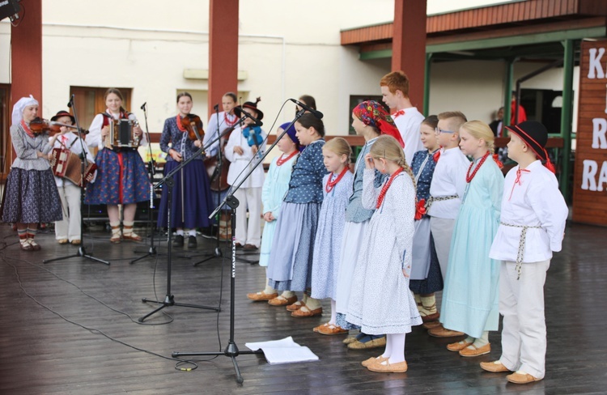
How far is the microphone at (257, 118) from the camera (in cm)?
612.9
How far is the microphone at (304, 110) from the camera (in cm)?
461.7
